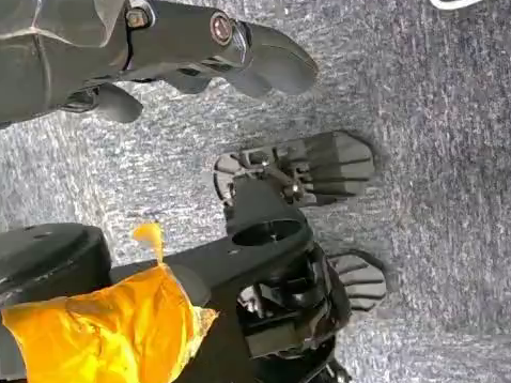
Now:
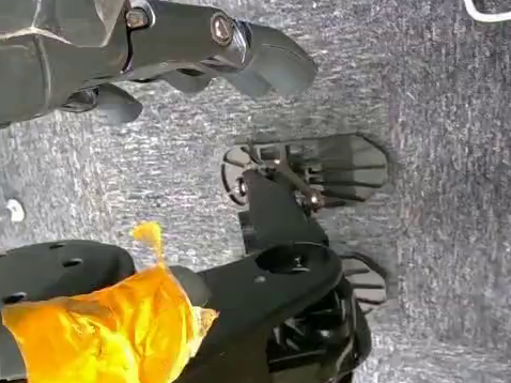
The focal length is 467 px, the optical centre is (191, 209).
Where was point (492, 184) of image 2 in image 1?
[477, 167]
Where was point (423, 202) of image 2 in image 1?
[413, 192]
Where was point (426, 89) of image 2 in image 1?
[401, 80]
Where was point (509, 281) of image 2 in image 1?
[507, 263]
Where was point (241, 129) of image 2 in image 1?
[229, 138]
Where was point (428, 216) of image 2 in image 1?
[419, 205]
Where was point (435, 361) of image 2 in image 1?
[444, 352]
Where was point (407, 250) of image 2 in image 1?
[403, 242]
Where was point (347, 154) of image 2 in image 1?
[333, 151]
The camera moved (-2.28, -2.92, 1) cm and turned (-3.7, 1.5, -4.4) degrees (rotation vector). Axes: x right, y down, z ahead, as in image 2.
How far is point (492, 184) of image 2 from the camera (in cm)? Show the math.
Same point in image 1: (477, 167)
Lens distortion: small
Corrected for the turn = (477, 167) rotated by (3.7, -1.5, 4.4) degrees = (466, 159)
Disparity in x = 466 - 492 = -26 px
Pixels from centre = 466 - 191 = 275 px
Depth = (focal length × move right - pixels from centre × move ahead) / disparity = (467 × (-2.28) - 275 × 1) / (-26) = (-1064.76 - 275) / (-26) = -1339.76 / (-26) = 51.5 cm
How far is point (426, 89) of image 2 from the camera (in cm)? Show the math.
Same point in image 1: (401, 80)
Lens distortion: small
Corrected for the turn = (401, 80) rotated by (3.7, -1.5, 4.4) degrees = (401, 65)
Disparity in x = 401 - 426 = -25 px
Pixels from centre = 401 - 191 = 210 px
Depth = (focal length × move right - pixels from centre × move ahead) / disparity = (467 × (-2.28) - 210 × 1) / (-25) = (-1064.76 - 210) / (-25) = -1274.76 / (-25) = 51.0 cm
